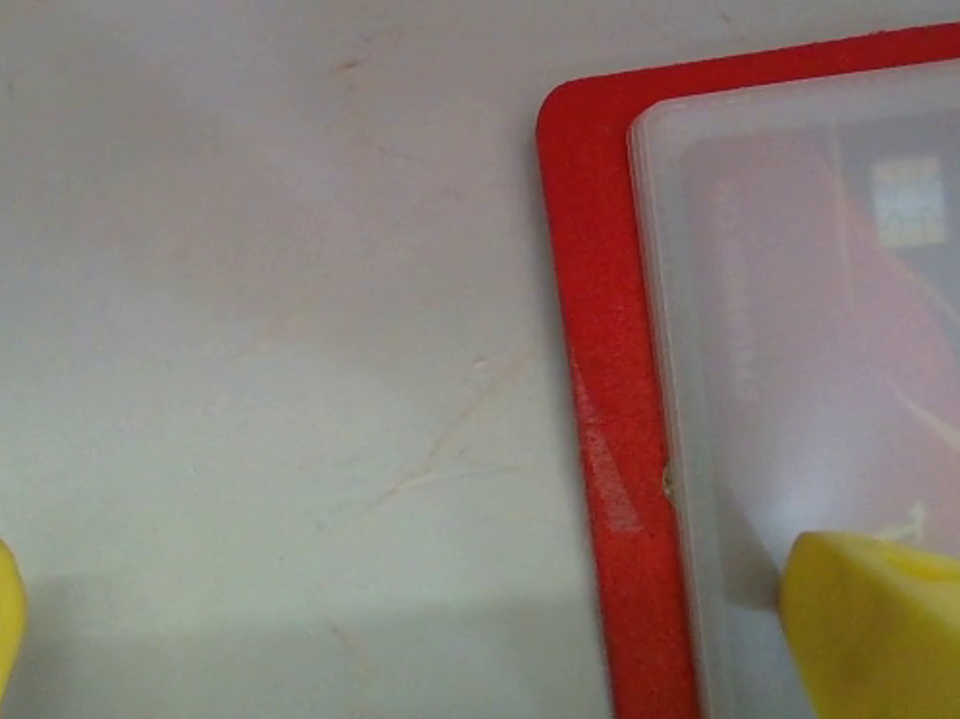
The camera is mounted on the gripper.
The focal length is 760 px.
Q1. Question for the scene: gripper goes 1 cm ahead in its facing direction — is the red cover seen at (588, 115) still beyond it? Reply YES or NO.
A1. YES

Q2. Which side would I find the red cover seen at (588, 115) on relative to my fingers, left or right?
A2. right

Q3. How much do I need to move up or down, in my own frame, to center the gripper on the red cover seen at (588, 115), in cm?
A3. up by 4.9 cm

